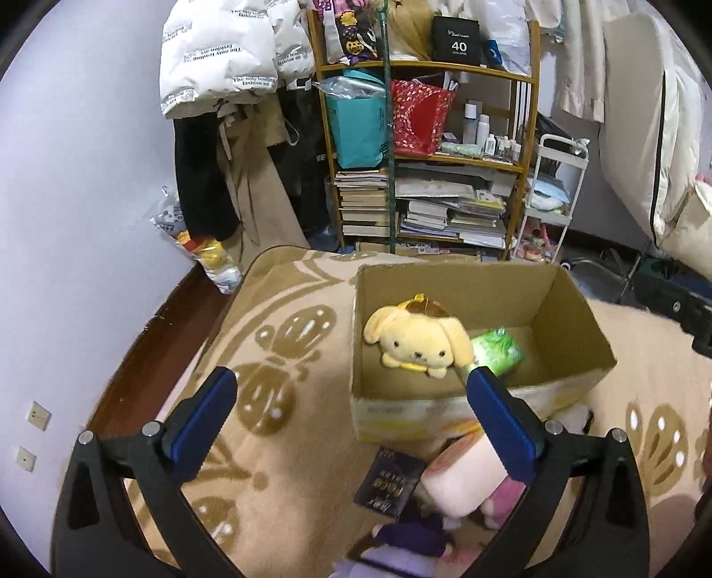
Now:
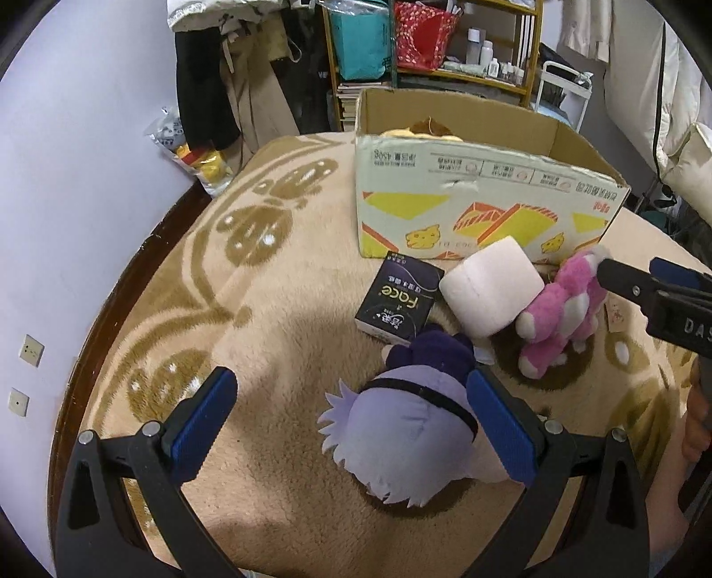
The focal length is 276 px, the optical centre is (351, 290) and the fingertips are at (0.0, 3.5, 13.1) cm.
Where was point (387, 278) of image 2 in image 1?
[378, 473]
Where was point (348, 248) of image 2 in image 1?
[346, 433]
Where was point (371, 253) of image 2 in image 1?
[367, 440]
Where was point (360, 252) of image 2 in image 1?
[357, 440]
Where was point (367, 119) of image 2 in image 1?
[364, 295]
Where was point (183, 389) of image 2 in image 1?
[214, 526]
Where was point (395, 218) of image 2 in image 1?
[386, 431]
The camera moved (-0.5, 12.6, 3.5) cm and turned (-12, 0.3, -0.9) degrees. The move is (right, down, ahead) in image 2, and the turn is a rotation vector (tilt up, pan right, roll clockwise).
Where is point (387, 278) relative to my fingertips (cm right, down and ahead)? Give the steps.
Same point in image 1: (378, 473)
Lens distortion: too large to triangulate
Depth by eye ≈ 20.0 cm
Right of the camera = (x - centre x) * depth / focal length = (387 - 351) * 20.0 / 276 = 2.6 cm
Down from the camera = (y - centre y) * depth / focal length = (278 - 290) * 20.0 / 276 = -0.9 cm
Offset = (right, down, depth) - fingertips = (2.6, -0.9, 20.0) - (0.0, 3.5, 13.1) = (2.6, -4.4, 6.9) cm
Between the fingers? no
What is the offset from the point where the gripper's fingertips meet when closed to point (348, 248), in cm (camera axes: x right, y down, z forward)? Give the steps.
Same point in image 1: (346, 433)
Lens distortion: too large to triangulate
Depth by eye ≈ 24.6 cm
Right of the camera = (x - centre x) * depth / focal length = (348 - 351) * 24.6 / 276 = -0.3 cm
Down from the camera = (y - centre y) * depth / focal length = (248 - 290) * 24.6 / 276 = -3.7 cm
Offset = (right, down, depth) - fingertips = (-0.3, -3.7, 24.6) - (0.0, 3.5, 13.1) = (-0.3, -7.2, 11.5) cm
Between the fingers? no
